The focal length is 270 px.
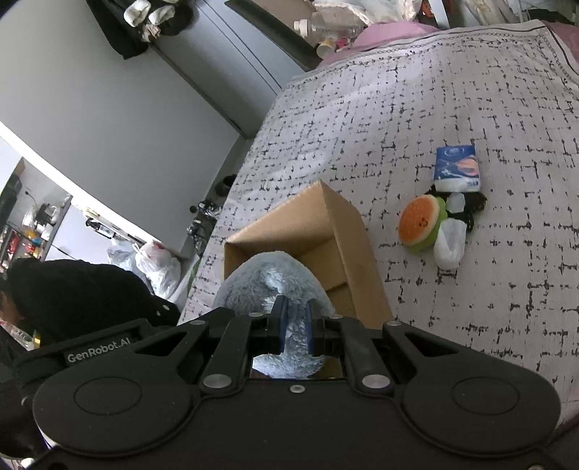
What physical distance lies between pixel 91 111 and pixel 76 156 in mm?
243

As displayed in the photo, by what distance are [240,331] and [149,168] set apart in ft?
4.763

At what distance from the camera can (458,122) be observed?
30.3 centimetres

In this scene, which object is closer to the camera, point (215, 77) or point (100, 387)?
point (100, 387)

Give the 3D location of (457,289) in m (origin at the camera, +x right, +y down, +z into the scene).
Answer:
(0.155, 0.050, 0.226)

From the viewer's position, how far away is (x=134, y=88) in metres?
1.107

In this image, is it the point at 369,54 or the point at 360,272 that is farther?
the point at 369,54

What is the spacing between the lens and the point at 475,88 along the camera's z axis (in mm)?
308

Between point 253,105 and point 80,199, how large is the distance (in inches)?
44.33

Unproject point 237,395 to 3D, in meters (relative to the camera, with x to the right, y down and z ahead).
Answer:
(-0.013, 0.035, 0.051)

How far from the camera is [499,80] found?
285 millimetres

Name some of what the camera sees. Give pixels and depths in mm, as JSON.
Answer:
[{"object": "burger-shaped plush", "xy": [420, 221], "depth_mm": 249}, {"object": "black cloth", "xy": [470, 206], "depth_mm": 238}, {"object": "blue tissue pack", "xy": [457, 168], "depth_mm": 244}]

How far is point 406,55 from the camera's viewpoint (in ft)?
1.519

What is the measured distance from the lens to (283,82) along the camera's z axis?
1.282m

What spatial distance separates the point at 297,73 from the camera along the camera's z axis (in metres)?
1.199

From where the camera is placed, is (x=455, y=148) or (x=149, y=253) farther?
(x=149, y=253)

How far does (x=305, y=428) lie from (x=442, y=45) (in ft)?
2.127

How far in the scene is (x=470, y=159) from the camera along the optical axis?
0.242 meters
